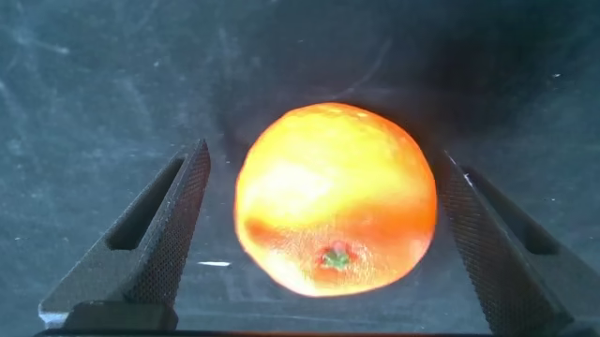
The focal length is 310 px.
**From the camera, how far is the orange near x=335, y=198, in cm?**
About 8.7 cm

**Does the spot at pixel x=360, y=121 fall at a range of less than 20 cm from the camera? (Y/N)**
Y

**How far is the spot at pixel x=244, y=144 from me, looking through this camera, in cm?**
About 13.4 cm

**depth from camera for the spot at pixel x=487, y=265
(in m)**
About 0.087 m

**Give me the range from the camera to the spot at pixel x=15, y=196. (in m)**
About 0.160 m

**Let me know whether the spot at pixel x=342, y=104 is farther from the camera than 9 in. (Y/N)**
N

